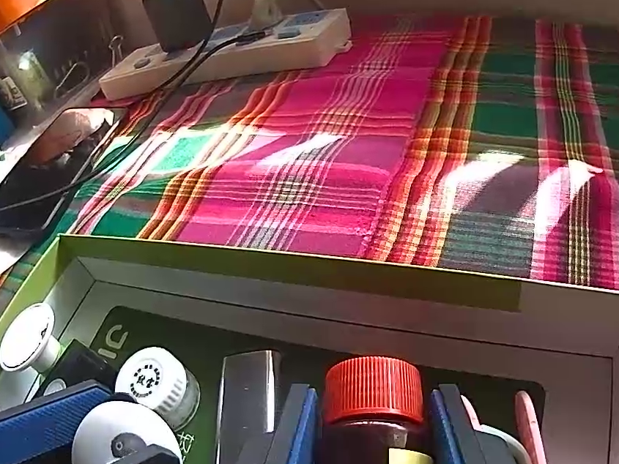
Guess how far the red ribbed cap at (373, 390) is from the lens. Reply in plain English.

Along the camera's viewing axis, the red ribbed cap at (373, 390) is 11.1 centimeters out.

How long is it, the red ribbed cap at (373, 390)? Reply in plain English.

Lengthwise, the red ribbed cap at (373, 390) comes in at around 2.5 centimeters.

